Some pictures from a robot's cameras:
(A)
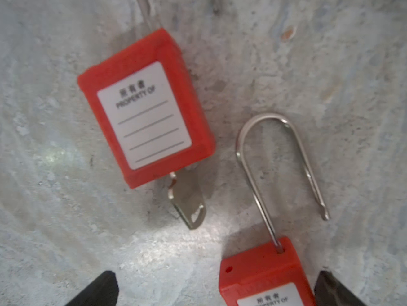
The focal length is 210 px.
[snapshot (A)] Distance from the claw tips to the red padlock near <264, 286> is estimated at 25 mm.
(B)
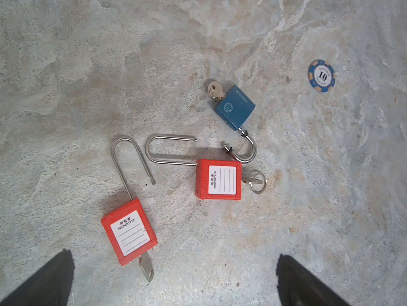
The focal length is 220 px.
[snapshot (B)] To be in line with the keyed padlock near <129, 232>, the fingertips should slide 41 mm left.
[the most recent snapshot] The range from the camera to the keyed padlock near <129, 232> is 203 mm.
